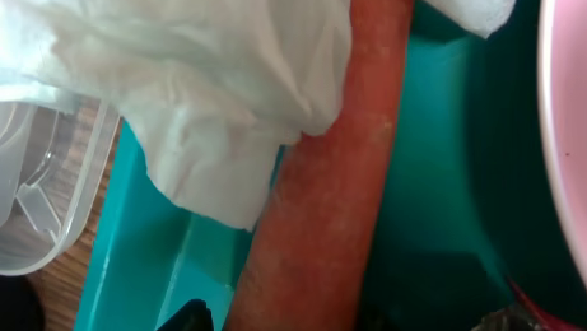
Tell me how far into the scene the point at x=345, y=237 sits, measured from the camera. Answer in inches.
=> Looks like 3.0 in.
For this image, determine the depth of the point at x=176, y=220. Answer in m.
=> About 0.104 m from the camera.
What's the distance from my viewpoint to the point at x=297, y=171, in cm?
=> 7.7 cm, roughly.
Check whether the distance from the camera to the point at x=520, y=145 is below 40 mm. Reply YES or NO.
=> NO.
